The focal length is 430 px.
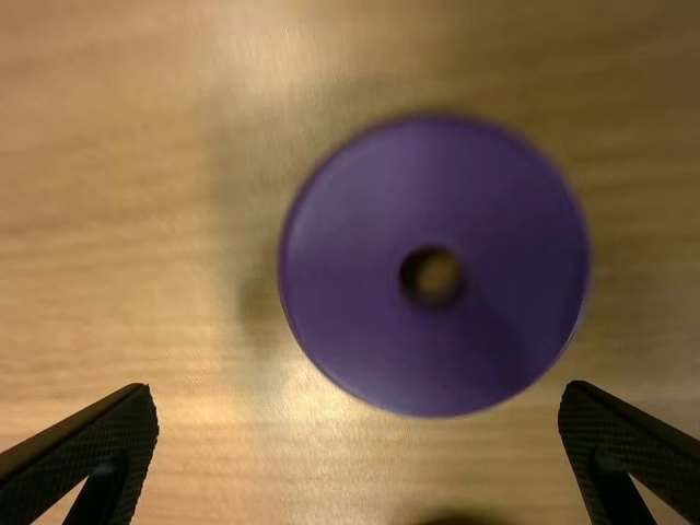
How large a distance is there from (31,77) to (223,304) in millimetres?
83

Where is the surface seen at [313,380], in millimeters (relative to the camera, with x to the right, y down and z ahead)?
(-12, 37, 131)

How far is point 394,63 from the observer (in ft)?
0.359

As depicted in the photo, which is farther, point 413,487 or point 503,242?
point 413,487

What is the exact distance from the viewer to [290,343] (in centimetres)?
12.9

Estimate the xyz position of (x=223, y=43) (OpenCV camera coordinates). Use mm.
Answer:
(-34, -57, 112)

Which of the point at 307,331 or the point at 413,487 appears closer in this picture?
the point at 307,331

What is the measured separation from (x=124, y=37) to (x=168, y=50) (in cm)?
1.3

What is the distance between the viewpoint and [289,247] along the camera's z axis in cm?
10.3

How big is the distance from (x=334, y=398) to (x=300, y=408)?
0.011 metres

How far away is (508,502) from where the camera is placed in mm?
134

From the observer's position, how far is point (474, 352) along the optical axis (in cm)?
10.4

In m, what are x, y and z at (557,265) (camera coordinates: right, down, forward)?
(0.047, 0.001, 0.098)

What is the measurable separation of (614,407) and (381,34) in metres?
0.097

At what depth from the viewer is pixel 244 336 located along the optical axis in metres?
0.129

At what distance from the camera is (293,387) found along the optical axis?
0.433 feet

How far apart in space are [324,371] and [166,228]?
6.2 cm

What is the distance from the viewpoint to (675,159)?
10.9 centimetres

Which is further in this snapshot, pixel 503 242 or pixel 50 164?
pixel 50 164

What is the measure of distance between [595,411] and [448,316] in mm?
39

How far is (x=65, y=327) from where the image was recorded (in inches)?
5.28
